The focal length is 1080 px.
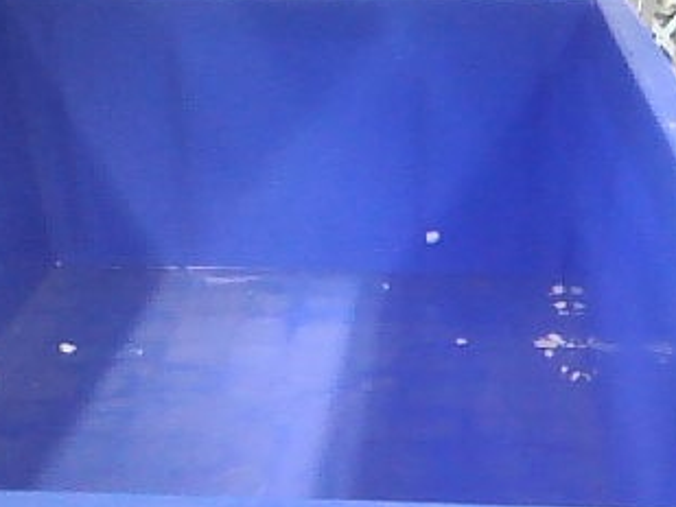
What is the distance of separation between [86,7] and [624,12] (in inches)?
11.05

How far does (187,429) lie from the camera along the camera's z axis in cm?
50.1

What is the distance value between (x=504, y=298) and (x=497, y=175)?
0.226 feet

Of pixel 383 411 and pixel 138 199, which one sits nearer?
pixel 383 411

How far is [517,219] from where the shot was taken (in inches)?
24.18

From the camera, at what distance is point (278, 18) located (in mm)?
589

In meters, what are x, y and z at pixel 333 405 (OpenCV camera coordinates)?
(-0.002, 0.072, 0.513)

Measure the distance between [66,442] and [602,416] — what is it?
242 millimetres

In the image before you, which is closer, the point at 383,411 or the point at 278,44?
the point at 383,411

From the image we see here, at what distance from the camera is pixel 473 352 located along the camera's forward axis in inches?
21.65

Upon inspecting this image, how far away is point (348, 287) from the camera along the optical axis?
0.62 meters

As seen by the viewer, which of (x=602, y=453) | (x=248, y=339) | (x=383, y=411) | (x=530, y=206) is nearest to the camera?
(x=602, y=453)

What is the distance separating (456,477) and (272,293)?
19.5 centimetres

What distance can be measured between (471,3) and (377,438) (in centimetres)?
23.8

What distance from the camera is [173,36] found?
1.969ft

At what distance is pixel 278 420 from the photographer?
0.50 meters

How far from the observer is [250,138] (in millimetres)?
616

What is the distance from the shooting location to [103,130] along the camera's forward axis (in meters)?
0.62

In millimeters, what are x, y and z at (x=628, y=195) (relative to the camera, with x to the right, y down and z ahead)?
(117, -24, 432)

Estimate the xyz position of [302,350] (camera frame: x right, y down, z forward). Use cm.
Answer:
(-1.8, 5.0, 55.9)

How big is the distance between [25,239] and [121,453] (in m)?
0.18

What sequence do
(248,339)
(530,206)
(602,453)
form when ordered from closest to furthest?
(602,453) → (248,339) → (530,206)

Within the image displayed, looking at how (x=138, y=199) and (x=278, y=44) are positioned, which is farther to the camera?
(x=138, y=199)
